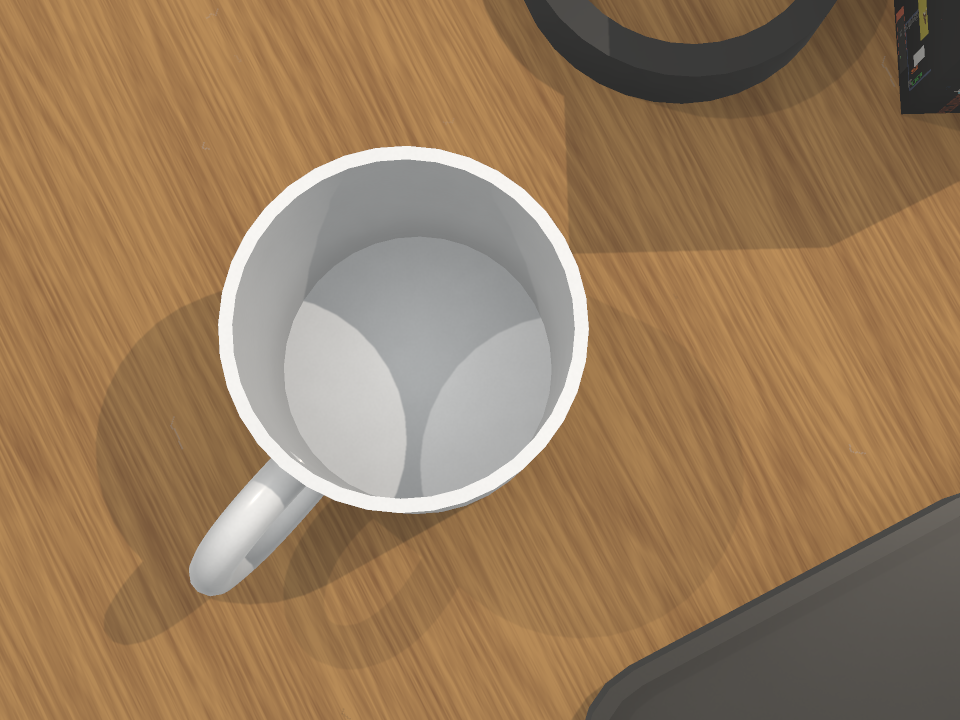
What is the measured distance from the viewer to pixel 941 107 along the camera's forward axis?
14.99 inches

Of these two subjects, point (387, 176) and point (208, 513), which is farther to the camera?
point (208, 513)

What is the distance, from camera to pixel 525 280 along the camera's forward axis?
1.195ft

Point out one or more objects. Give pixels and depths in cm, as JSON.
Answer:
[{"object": "mug", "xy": [392, 345], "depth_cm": 37.4}]

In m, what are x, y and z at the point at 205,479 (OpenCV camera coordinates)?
(-0.075, 0.033, 0.374)

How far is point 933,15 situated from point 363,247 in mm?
164

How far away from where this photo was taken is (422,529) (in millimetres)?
373

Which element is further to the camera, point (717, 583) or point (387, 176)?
point (717, 583)

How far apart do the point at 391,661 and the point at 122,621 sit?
0.242 feet

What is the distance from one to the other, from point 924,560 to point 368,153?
0.625ft

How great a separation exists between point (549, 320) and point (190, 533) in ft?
0.375

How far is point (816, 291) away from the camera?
0.381 meters

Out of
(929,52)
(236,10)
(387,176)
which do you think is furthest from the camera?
(236,10)

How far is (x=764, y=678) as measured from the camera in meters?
0.366

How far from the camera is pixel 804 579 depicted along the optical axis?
36.1cm

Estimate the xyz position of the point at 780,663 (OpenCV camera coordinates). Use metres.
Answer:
(0.081, 0.082, 0.366)

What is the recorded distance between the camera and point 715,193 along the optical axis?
384mm

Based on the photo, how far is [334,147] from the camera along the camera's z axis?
38.5cm
